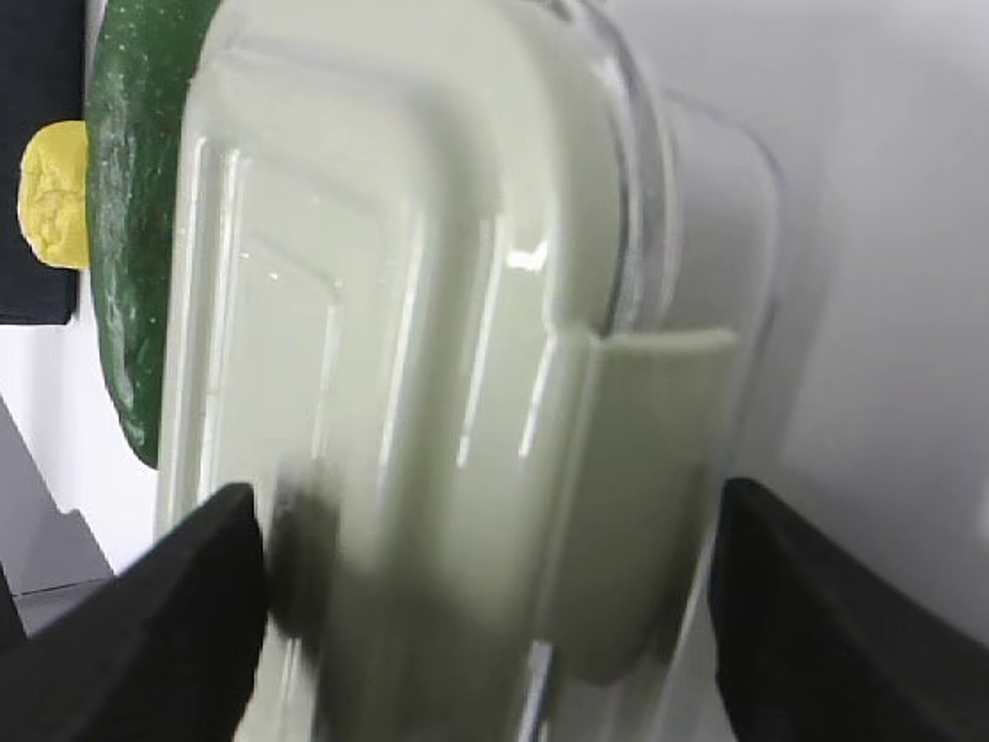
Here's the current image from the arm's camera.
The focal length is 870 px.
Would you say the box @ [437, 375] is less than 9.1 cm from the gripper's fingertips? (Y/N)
Y
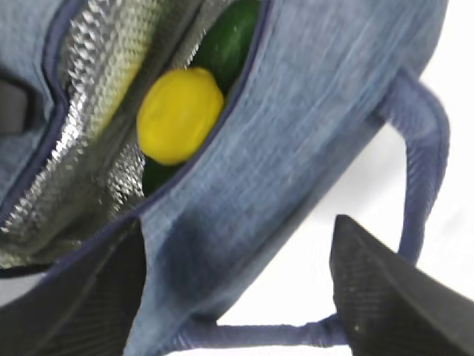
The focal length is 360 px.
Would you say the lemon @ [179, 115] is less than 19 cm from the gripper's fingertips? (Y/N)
Y
